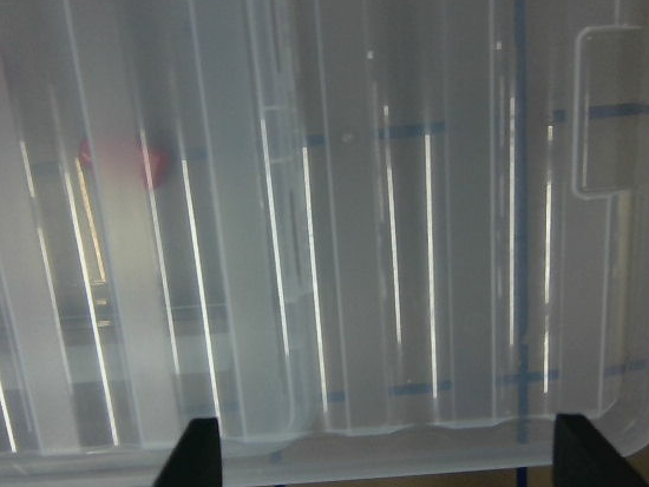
**Question:** If I drew a straight line from pixel (548, 478) to pixel (607, 485), how long would it be (cm)? A rough figure will do. Say it as you would aloud.
**Answer:** forty-nine centimetres

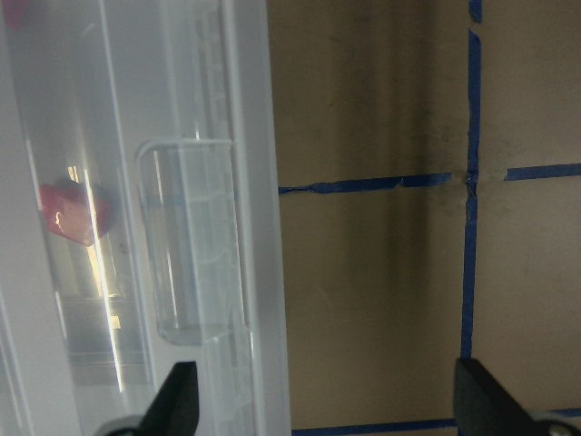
**Question:** If I drew a straight line from pixel (557, 411) to pixel (323, 175), how long would it be (cm)? A rough figure will do. Say it as you would aloud.
**Answer:** thirty-three centimetres

